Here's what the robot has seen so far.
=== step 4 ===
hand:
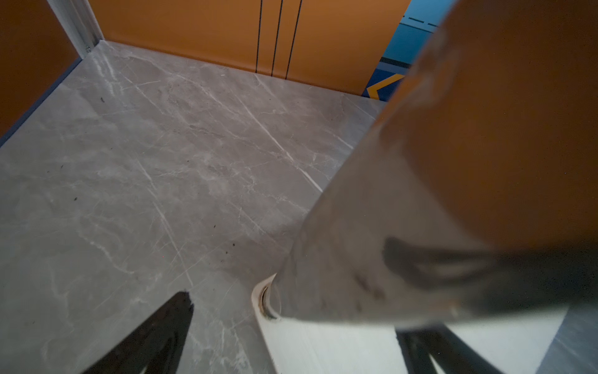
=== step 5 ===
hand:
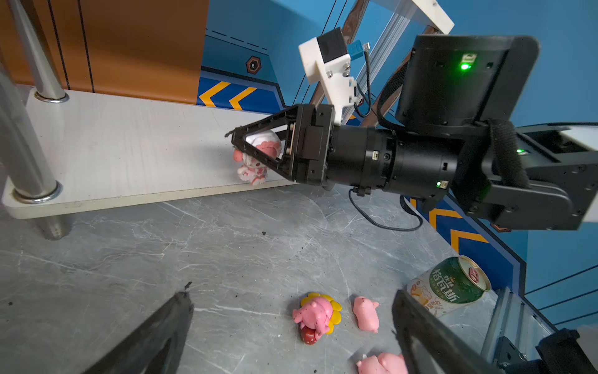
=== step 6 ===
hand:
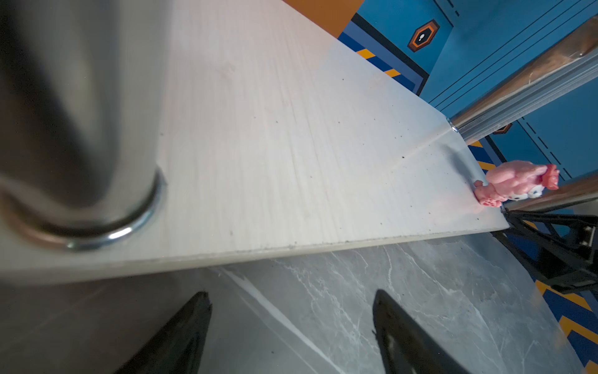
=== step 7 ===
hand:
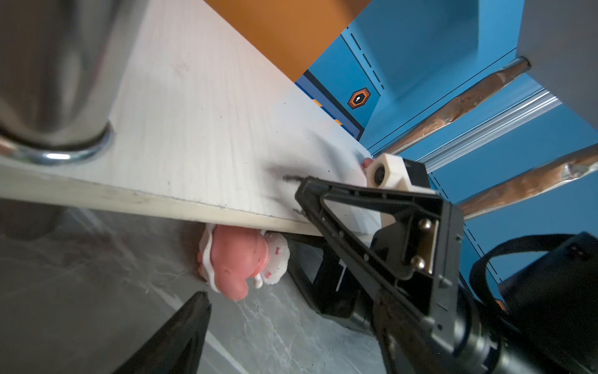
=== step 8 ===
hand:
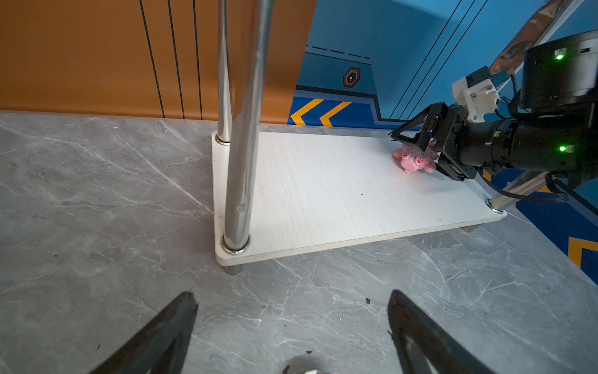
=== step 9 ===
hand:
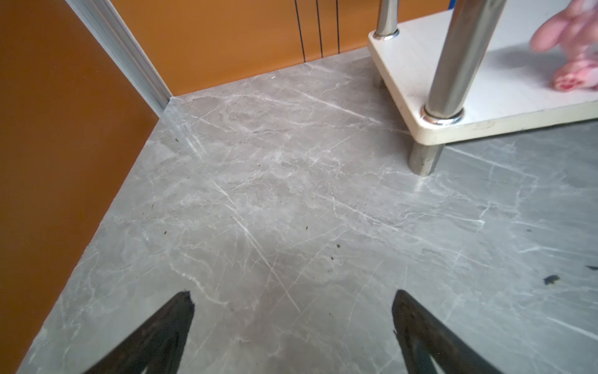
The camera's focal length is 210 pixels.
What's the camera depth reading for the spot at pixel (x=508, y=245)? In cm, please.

approx. 16.4 cm

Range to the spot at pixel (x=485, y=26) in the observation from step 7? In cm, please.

approx. 36.1 cm

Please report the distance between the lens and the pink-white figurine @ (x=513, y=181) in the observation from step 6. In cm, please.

approx. 26.2 cm

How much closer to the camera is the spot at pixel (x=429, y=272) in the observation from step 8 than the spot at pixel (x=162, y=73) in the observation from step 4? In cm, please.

7.0 cm

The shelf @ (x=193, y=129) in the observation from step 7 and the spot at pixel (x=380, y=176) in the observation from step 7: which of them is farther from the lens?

the spot at pixel (x=380, y=176) in the observation from step 7

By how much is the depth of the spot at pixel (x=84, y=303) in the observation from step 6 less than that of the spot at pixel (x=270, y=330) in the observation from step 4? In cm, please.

14.7 cm

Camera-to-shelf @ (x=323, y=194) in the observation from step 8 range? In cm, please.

approx. 29.7 cm

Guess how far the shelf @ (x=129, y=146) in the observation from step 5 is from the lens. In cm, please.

approx. 27.9 cm

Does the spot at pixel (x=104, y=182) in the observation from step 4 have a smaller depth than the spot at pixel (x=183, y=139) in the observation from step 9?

yep

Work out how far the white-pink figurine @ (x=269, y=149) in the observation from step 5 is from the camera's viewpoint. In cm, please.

approx. 21.7 cm

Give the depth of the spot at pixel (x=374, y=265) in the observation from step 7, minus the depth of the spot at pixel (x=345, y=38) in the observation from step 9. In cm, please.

-32.3 cm

